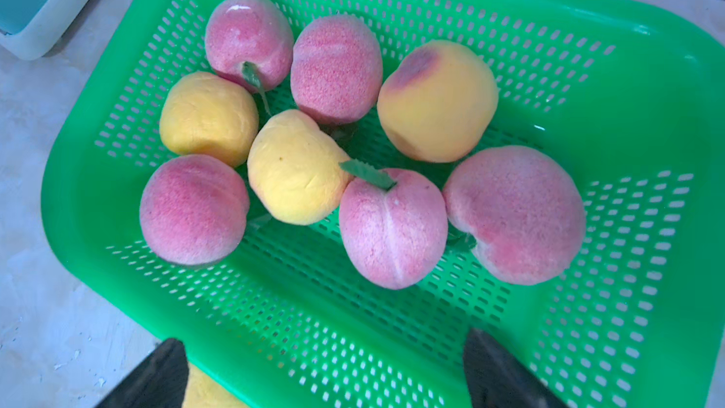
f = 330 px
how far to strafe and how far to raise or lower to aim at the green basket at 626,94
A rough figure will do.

right 18 cm, up 4 cm

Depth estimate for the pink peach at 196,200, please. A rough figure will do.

21 cm

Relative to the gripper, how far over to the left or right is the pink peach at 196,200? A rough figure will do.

left 8 cm

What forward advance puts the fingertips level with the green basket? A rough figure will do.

14 cm

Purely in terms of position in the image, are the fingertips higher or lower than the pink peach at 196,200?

lower

